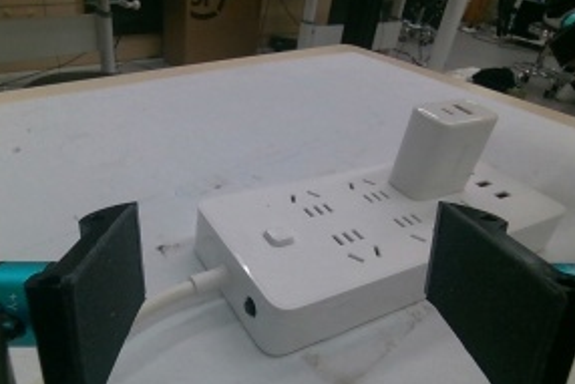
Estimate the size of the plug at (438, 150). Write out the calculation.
Actual size ≈ 6.2 cm
Edge pixels: (416, 199), (462, 100)
Size in pixels = √((462 − 416)² + (199 − 100)²) = 109 px
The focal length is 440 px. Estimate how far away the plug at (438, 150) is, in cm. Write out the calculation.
Depth = focal length × actual size / size in pixels = 440 × 6.2 / 109 = 25.0 cm
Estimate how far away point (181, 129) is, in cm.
37.1
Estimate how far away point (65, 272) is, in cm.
7.4
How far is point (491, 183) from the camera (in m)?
0.283
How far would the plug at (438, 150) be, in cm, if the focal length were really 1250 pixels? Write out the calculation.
Depth = focal length × actual size / size in pixels = 1250 × 6.2 / 109 = 71.1 cm
